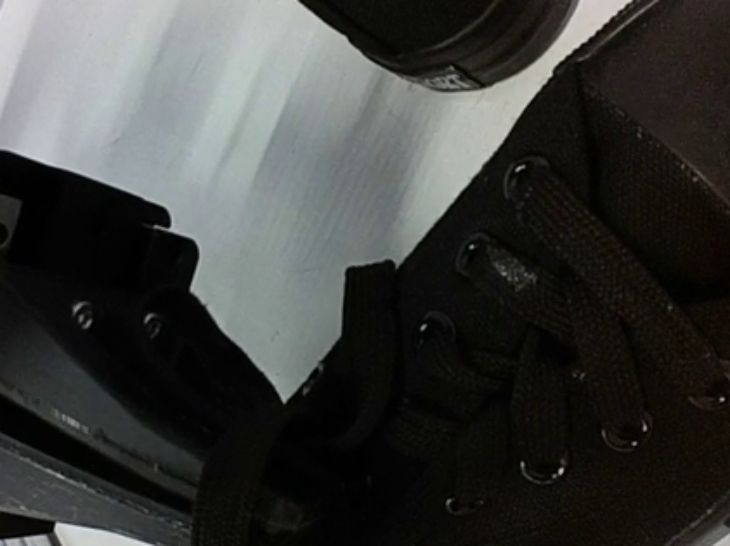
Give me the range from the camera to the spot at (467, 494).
0.097 m
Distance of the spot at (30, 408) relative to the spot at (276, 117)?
0.136 m
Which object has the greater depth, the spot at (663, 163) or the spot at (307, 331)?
the spot at (307, 331)
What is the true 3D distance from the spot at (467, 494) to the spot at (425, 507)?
0.008 m
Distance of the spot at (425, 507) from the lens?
0.100 m
